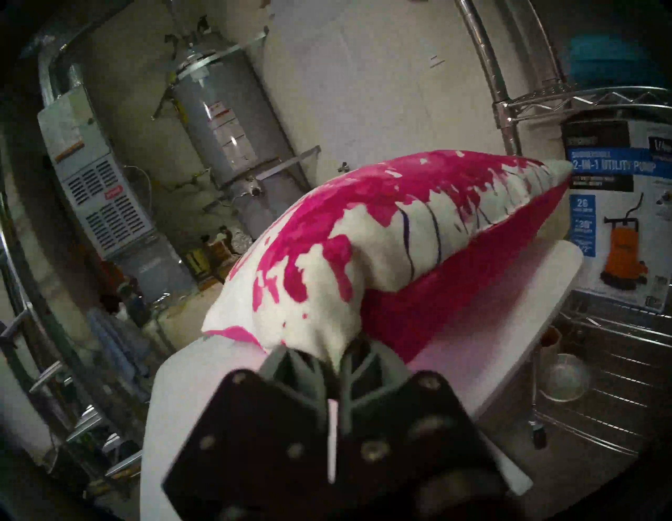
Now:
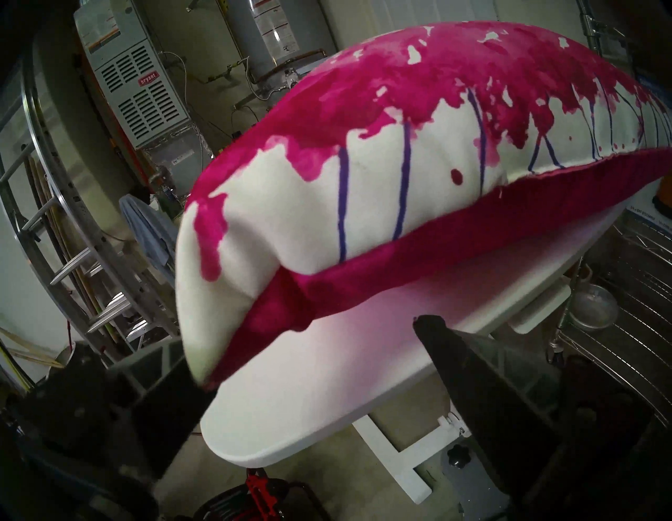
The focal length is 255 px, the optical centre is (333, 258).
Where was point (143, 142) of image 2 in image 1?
[111, 253]
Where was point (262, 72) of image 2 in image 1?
[224, 179]
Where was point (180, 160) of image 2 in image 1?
[147, 268]
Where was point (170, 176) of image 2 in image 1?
[138, 284]
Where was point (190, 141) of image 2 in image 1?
[157, 250]
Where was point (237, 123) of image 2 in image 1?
[205, 226]
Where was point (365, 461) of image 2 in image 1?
out of view
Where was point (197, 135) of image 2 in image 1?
[164, 243]
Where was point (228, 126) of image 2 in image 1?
[196, 231]
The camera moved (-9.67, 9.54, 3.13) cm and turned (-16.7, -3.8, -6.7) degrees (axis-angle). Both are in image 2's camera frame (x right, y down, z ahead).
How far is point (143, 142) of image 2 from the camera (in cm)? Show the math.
Same point in image 1: (111, 253)
Lens distortion: too large to triangulate
Depth ≈ 122.2 cm
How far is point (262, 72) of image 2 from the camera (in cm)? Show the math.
Same point in image 1: (224, 179)
Lens distortion: too large to triangulate
Depth ≈ 152.3 cm
